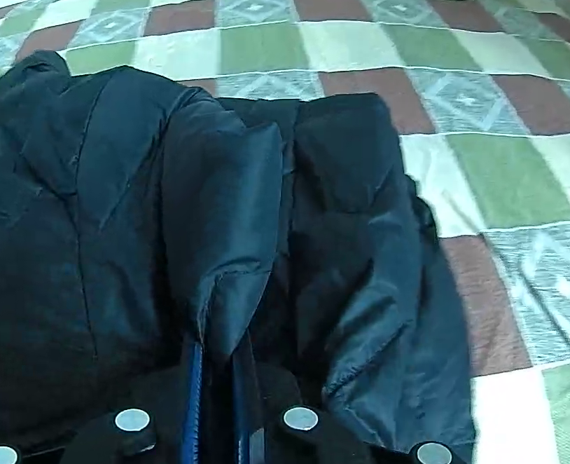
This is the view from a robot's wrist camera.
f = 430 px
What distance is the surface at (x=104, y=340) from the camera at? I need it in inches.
4.6 in.
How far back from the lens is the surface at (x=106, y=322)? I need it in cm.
12.2 cm.
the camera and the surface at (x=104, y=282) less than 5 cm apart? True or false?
False.
